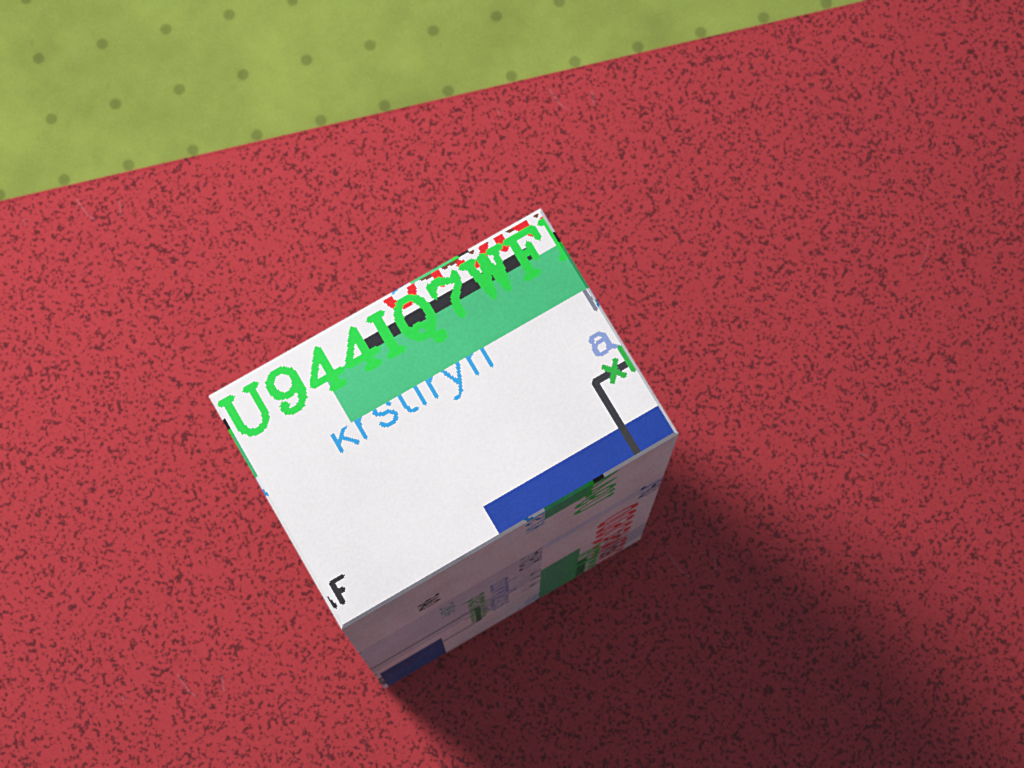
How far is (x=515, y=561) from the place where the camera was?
60.9cm

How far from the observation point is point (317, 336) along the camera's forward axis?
560 mm

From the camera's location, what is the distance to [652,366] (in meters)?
0.743

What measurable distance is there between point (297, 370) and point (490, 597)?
0.122 m

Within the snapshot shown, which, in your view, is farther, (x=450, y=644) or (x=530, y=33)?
(x=530, y=33)

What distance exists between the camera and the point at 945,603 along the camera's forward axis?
0.727 meters

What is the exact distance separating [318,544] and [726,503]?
8.50 inches

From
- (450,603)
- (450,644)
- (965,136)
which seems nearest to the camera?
(450,603)

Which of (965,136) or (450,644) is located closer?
(450,644)

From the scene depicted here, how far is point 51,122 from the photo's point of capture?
4.712 feet

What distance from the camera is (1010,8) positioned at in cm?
76.7

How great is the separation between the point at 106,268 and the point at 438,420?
0.752 ft

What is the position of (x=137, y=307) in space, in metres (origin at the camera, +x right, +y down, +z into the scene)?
(-0.120, -0.025, 0.747)

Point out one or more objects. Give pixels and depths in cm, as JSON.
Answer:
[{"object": "box", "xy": [455, 447], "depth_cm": 55.4}]

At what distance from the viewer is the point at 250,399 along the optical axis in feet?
1.827

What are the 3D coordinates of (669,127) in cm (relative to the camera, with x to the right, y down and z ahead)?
(5.1, -8.4, 75.9)

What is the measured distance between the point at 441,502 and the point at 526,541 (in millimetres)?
40

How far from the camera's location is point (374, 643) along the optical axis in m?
0.604
